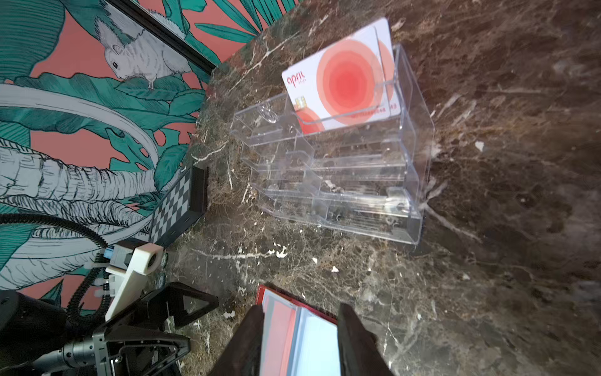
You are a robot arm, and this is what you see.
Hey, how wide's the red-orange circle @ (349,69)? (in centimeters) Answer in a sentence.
The true width of the red-orange circle @ (349,69) is 5.1 cm.
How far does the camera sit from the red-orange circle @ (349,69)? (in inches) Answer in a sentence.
The estimated depth of the red-orange circle @ (349,69) from the camera is 5.9 in.
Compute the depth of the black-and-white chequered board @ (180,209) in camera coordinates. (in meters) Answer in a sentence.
The camera is separated from the black-and-white chequered board @ (180,209) by 0.485 m.
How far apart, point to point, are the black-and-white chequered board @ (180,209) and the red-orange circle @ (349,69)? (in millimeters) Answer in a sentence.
A straight line from the black-and-white chequered board @ (180,209) to the red-orange circle @ (349,69) would be 470 mm long.
